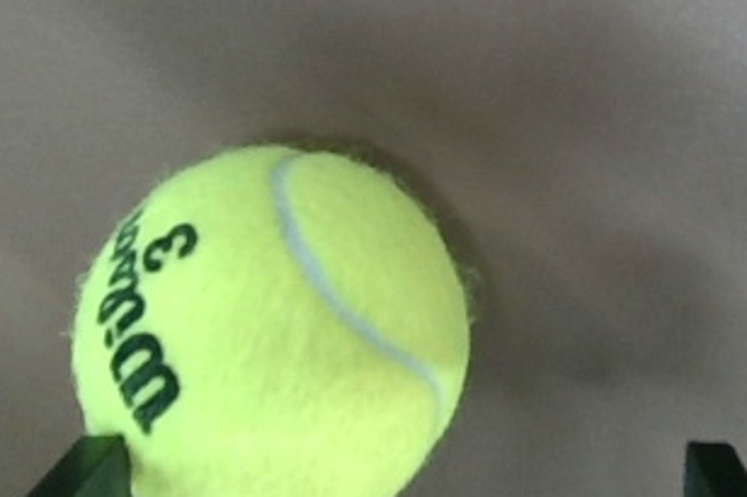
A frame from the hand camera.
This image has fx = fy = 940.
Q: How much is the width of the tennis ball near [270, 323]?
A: 6.4 cm
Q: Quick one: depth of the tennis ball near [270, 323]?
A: 14.2 cm
